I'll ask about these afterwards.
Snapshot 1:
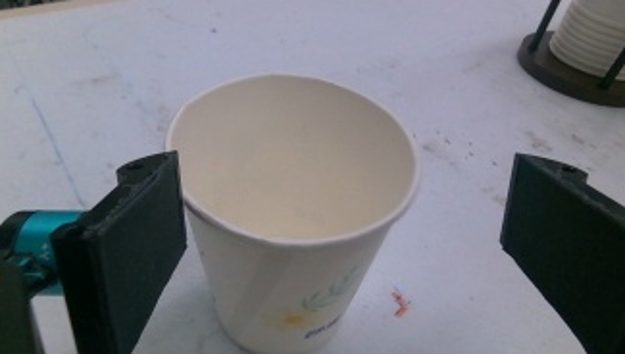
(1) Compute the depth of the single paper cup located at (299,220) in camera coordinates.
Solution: approximately 16.6 cm
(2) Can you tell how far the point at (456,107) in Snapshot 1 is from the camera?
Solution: approximately 29.6 cm
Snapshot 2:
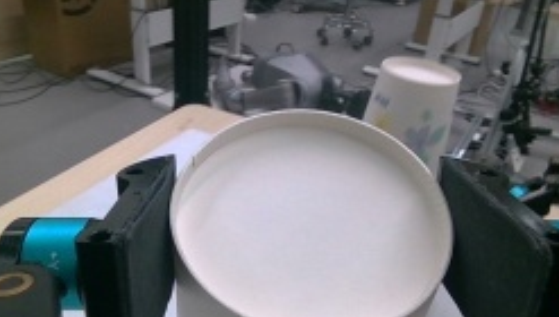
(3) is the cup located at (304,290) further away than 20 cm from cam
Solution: no
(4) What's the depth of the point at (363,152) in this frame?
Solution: approximately 9.8 cm
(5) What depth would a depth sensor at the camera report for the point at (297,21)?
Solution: approximately 375.8 cm
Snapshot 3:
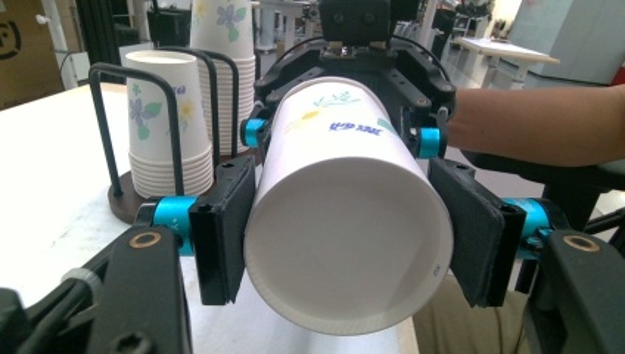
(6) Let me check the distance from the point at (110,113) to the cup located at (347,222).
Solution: approximately 52.5 cm
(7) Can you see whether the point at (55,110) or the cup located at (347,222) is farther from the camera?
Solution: the point at (55,110)
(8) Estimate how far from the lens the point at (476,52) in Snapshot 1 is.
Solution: approximately 36.3 cm
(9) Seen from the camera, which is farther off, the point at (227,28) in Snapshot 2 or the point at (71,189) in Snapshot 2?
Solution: the point at (227,28) in Snapshot 2
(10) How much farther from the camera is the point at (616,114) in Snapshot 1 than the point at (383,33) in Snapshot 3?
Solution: 11.2 cm
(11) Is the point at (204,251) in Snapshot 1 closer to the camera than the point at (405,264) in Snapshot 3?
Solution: no
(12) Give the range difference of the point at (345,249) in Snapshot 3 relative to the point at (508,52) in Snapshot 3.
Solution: approximately -225.8 cm
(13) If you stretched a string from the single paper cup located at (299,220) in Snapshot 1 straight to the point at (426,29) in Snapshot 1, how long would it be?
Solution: approximately 29.2 cm
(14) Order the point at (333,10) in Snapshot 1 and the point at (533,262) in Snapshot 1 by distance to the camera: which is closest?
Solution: the point at (533,262) in Snapshot 1
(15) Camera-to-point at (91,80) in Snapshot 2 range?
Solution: approximately 244.4 cm
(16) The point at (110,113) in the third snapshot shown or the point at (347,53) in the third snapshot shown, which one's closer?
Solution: the point at (347,53) in the third snapshot shown
